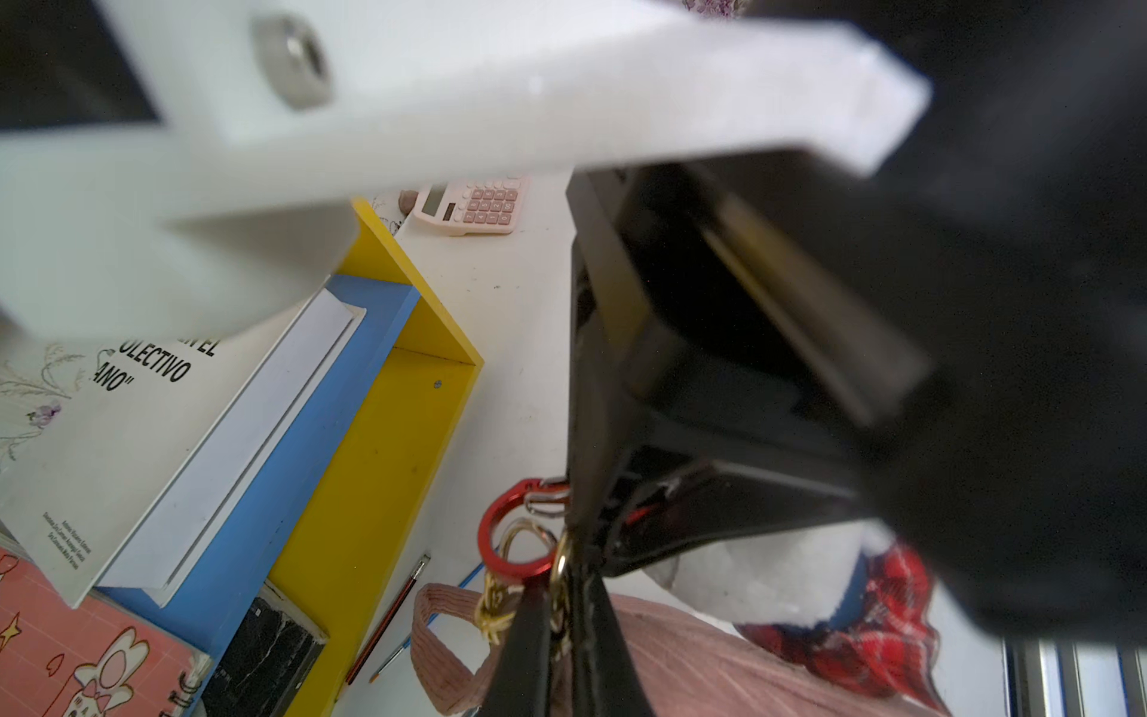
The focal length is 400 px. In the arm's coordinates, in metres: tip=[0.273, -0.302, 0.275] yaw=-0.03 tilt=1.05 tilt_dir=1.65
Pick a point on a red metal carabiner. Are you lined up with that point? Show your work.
Red metal carabiner: pixel (515, 573)
Spot straight below the gripper: (566, 581)
Offset right in the picture ≈ -0.010 m
Offset up in the picture ≈ 0.002 m
Picture right, in the arm's axes = (cos(yaw), sin(yaw)) = (cos(-0.03), sin(-0.03)) = (1.000, -0.030)
Picture up, in the arm's axes = (-sin(yaw), cos(yaw)) = (0.030, 1.000)
Move = offset right * picture right + offset up * picture up = -0.010 * (1.000, -0.030) + 0.002 * (0.030, 1.000) = (-0.010, 0.002) m
Target = tip + move = (0.273, -0.302) + (-0.010, 0.002) = (0.263, -0.300) m
Distance to move = sqrt((-0.010)^2 + 0.002^2) = 0.010 m
Lined up (within 0.02 m)? 0.010 < 0.02, so yes
